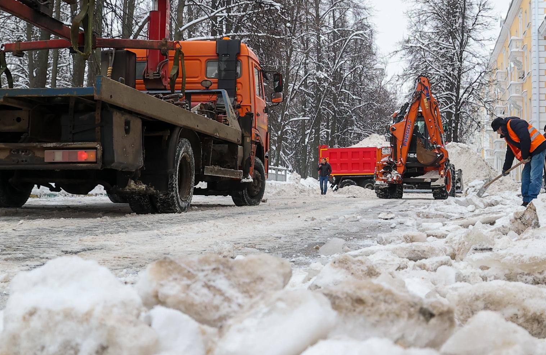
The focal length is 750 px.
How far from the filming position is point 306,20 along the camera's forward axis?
2698 cm

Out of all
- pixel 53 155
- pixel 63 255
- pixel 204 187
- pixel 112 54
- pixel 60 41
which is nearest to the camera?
pixel 63 255

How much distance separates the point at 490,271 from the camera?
3016mm

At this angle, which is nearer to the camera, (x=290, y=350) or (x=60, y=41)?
(x=290, y=350)

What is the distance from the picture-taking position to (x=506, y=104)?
50.8 metres

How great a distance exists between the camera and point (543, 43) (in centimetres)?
4084

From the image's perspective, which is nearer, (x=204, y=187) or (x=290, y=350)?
(x=290, y=350)

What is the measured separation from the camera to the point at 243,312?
1.58 meters

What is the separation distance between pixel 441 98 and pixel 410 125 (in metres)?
14.6

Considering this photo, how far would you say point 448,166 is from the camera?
66.6 feet

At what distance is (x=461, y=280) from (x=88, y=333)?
5.86ft

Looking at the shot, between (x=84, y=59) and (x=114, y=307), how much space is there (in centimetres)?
678

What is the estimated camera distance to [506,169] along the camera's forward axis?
12.1m

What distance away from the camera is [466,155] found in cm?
3108

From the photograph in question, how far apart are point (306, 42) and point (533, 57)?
52.3ft

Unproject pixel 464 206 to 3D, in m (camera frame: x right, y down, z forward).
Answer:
(2.75, 0.41, 10.71)

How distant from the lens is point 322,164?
2657 centimetres

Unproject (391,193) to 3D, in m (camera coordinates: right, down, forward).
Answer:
(3.19, 0.41, 20.10)

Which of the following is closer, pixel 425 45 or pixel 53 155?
pixel 53 155

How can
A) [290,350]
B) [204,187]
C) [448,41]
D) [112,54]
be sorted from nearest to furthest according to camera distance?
[290,350]
[112,54]
[204,187]
[448,41]

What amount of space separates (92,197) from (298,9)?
556 inches

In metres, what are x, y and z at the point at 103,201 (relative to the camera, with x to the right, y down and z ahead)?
(-2.72, 0.38, 12.03)

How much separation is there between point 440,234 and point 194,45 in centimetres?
705
